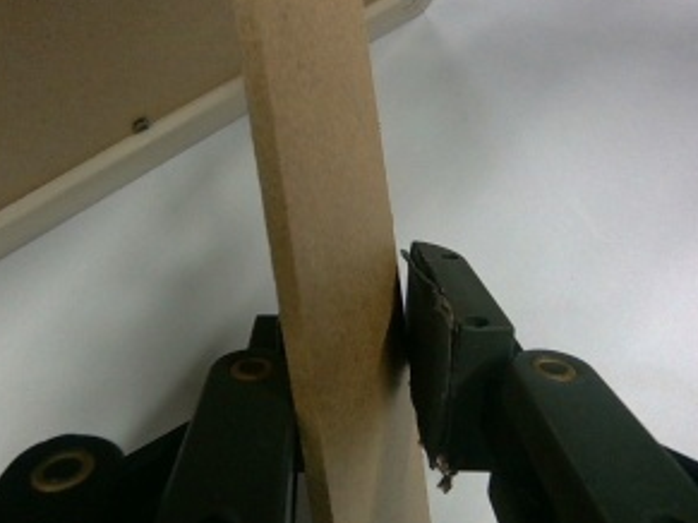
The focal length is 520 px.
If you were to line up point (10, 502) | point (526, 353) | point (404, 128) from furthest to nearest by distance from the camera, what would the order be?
point (404, 128)
point (526, 353)
point (10, 502)

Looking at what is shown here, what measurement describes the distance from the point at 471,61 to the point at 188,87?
0.350ft

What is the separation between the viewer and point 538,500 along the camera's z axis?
61 millimetres

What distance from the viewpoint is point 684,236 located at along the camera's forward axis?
0.170m

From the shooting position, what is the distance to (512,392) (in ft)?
0.229

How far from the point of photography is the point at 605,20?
0.699 feet

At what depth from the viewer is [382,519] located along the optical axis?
3.09 inches

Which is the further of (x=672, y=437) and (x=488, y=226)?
(x=488, y=226)

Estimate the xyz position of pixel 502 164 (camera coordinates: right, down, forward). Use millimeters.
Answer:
(52, -33, 181)

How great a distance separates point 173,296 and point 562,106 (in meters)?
0.151

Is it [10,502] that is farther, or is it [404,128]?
[404,128]

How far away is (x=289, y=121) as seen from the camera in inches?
2.47

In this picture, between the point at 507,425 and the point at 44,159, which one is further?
the point at 44,159

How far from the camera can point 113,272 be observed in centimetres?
16.0

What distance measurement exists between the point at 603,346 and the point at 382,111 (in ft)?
0.349

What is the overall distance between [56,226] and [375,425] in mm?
137

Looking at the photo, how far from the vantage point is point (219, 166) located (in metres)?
0.178

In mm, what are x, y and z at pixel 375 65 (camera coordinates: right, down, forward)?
(10, -74, 200)

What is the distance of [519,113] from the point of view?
0.627 ft

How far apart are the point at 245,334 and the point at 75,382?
5.0 centimetres

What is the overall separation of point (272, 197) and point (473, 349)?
0.117 feet

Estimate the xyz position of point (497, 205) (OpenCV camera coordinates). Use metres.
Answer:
(0.049, -0.018, 0.174)

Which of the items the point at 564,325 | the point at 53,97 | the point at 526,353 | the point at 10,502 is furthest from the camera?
the point at 564,325
